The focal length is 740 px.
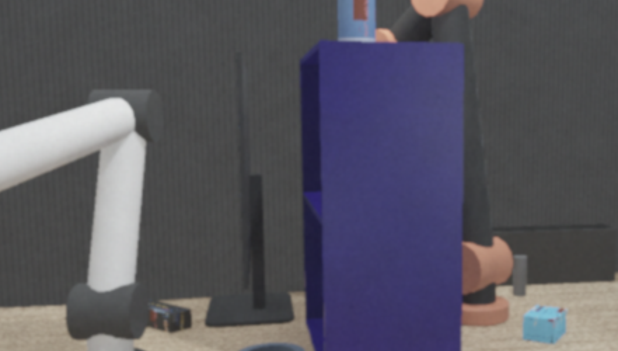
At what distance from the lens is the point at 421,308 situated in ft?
3.472

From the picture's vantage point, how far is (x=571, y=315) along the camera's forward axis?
1.406 metres

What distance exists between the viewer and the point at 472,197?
137.2 cm

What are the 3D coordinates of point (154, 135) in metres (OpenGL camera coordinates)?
(-0.242, 0.063, -1.242)

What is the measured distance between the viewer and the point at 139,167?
47.75 inches

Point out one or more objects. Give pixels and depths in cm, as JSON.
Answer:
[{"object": "bottle", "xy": [356, 0], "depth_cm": 111.7}, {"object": "box", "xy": [544, 325], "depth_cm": 123.8}]

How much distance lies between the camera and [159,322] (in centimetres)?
142.3

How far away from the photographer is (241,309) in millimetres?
1513

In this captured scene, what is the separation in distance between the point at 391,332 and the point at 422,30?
643mm

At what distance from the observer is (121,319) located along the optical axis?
1116mm

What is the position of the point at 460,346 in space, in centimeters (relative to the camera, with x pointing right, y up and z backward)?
(22.3, -25.2, -106.8)

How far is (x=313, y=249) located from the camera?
1415 millimetres
